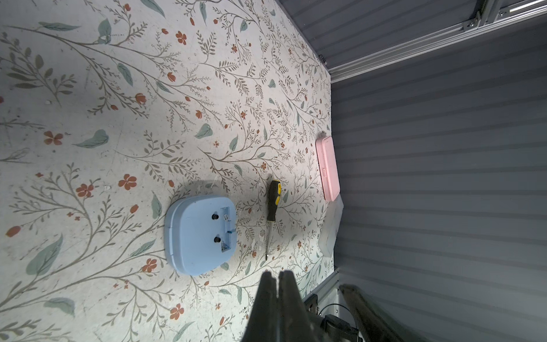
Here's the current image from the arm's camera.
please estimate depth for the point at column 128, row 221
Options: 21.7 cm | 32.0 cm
21.7 cm
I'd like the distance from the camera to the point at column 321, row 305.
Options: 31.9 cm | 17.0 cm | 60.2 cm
60.2 cm
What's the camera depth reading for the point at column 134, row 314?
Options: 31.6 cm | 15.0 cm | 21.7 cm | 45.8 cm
21.7 cm
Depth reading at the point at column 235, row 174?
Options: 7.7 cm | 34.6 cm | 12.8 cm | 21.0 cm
34.6 cm
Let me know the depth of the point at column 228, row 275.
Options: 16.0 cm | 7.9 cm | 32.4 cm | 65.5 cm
32.4 cm
